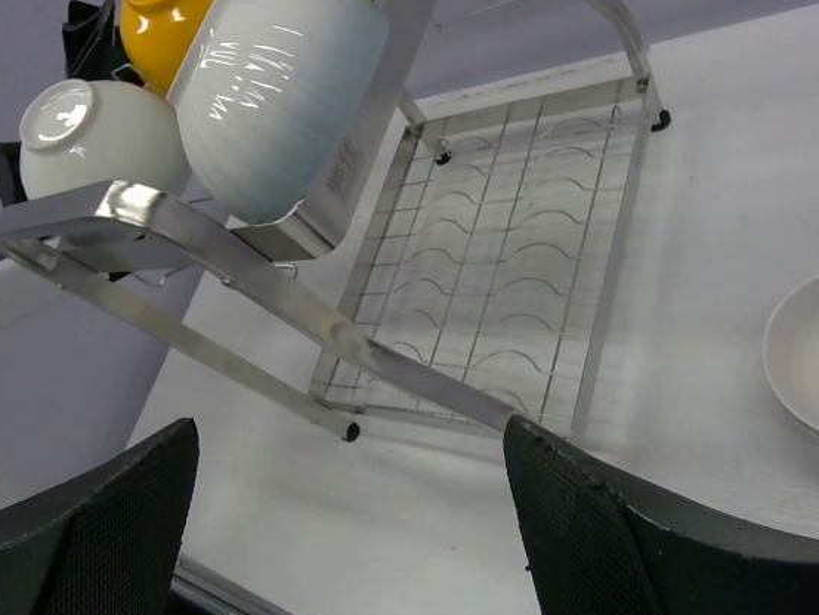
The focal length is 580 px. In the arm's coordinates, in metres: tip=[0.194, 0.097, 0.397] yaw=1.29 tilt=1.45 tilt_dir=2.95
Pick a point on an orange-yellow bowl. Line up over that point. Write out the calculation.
Orange-yellow bowl: pixel (163, 11)
Where the gripper would land: (670, 590)
Gap right in the picture ≈ -0.151 m
Gap up in the picture ≈ 0.326 m
Picture right, in the arm's axes = (cos(yaw), sin(yaw)) = (cos(1.29), sin(1.29)) = (0.277, 0.961)
Picture up, in the arm's axes = (-sin(yaw), cos(yaw)) = (-0.961, 0.277)
Move = gap right * picture right + gap up * picture up = -0.151 * (0.277, 0.961) + 0.326 * (-0.961, 0.277) = (-0.355, -0.055) m
New position = tip + move = (0.194, 0.097) + (-0.355, -0.055) = (-0.161, 0.042) m
Length of the move = sqrt((-0.355)^2 + (-0.055)^2) = 0.359 m
Lined up already (within 0.02 m)? 0.359 >= 0.02, so no
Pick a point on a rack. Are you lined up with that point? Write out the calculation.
Rack: pixel (466, 325)
Where the gripper would land: (670, 590)
Gap right in the picture ≈ -0.114 m
Gap up in the picture ≈ 0.244 m
Picture right, in the arm's axes = (cos(yaw), sin(yaw)) = (cos(1.29), sin(1.29)) = (0.277, 0.961)
Picture up, in the arm's axes = (-sin(yaw), cos(yaw)) = (-0.961, 0.277)
Move = gap right * picture right + gap up * picture up = -0.114 * (0.277, 0.961) + 0.244 * (-0.961, 0.277) = (-0.266, -0.042) m
New position = tip + move = (0.194, 0.097) + (-0.266, -0.042) = (-0.072, 0.055) m
Length of the move = sqrt((-0.266)^2 + (-0.042)^2) = 0.269 m
Lined up (within 0.02 m)? 0.269 >= 0.02, so no
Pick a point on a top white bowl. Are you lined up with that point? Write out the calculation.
Top white bowl: pixel (791, 340)
Where the gripper would land: (670, 590)
Gap right in the picture ≈ 0.122 m
Gap up in the picture ≈ 0.135 m
Picture right, in the arm's axes = (cos(yaw), sin(yaw)) = (cos(1.29), sin(1.29)) = (0.277, 0.961)
Picture up, in the arm's axes = (-sin(yaw), cos(yaw)) = (-0.961, 0.277)
Move = gap right * picture right + gap up * picture up = 0.122 * (0.277, 0.961) + 0.135 * (-0.961, 0.277) = (-0.096, 0.155) m
New position = tip + move = (0.194, 0.097) + (-0.096, 0.155) = (0.098, 0.252) m
Length of the move = sqrt((-0.096)^2 + 0.155^2) = 0.182 m
Lined up (within 0.02 m)? 0.182 >= 0.02, so no
